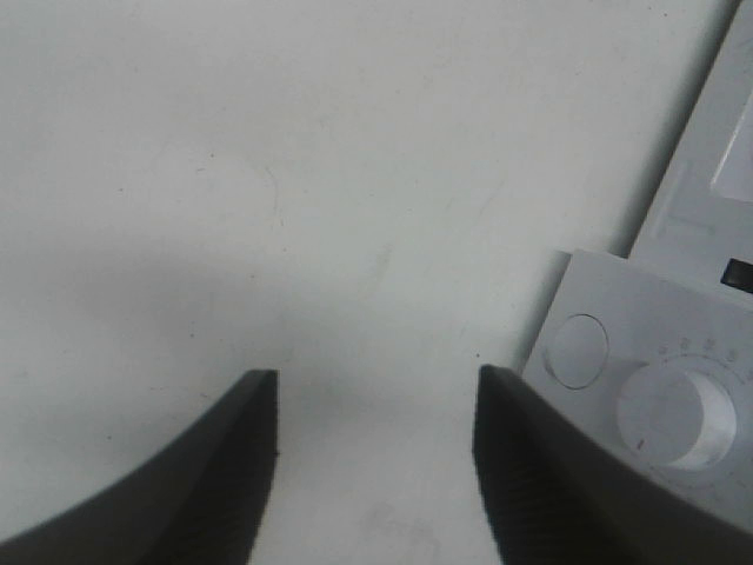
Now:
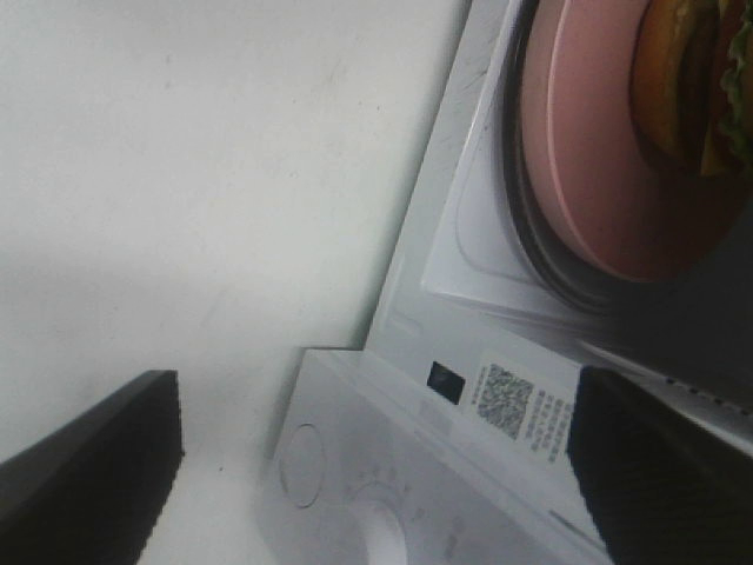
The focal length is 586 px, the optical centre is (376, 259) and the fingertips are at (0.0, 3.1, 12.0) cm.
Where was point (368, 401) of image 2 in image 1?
[671, 284]
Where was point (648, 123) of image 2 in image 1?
out of view
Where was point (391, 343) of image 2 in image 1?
[667, 245]
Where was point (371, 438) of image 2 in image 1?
[676, 315]
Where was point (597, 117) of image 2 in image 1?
out of view
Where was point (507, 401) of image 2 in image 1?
out of view
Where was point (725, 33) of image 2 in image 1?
out of view
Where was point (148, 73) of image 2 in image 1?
out of view
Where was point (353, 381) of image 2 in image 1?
[645, 269]
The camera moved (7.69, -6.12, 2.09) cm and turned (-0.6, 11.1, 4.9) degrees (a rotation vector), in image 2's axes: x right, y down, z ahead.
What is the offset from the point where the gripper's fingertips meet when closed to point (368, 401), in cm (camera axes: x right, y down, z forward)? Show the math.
In image 1: (671, 284)
Lens distortion: small
Corrected for the turn = (671, 284) rotated by (0.6, -11.1, -4.9) degrees = (541, 257)
Disparity in x = 541 - 368 = 173 px
Pixels from centre = 541 - 376 = 165 px
Depth = (focal length * move right - pixels from centre * move ahead) / disparity = (586 * 7.69 - 165 * 2.09) / 173 = (4506.34 - 344.85) / 173 = 4161.49 / 173 = 24.1 cm
Right of the camera = (x - centre x) * depth / focal length = (368 - 376) * 24.1 / 586 = -0.3 cm
Down from the camera = (y - centre y) * depth / focal length = (401 - 259) * 24.1 / 586 = 5.8 cm
From the fingertips = (right, down, depth) - fingertips = (-0.3, 5.8, 24.1) - (0.0, 3.1, 12.0) = (-0.3, 2.7, 12.1) cm
Is that point where the fingertips would close? no
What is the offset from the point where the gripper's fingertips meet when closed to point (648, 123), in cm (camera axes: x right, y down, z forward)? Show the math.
In image 1: out of view, so can't triangulate
Depth by eye ~ 31.6 cm
Right of the camera ~ 14.5 cm
Down from the camera ~ -7.3 cm
From the fingertips = (right, down, depth) - fingertips = (14.5, -7.3, 31.6) - (0.0, 3.1, 12.0) = (14.5, -10.4, 19.6) cm
Is that point where the fingertips would close? no
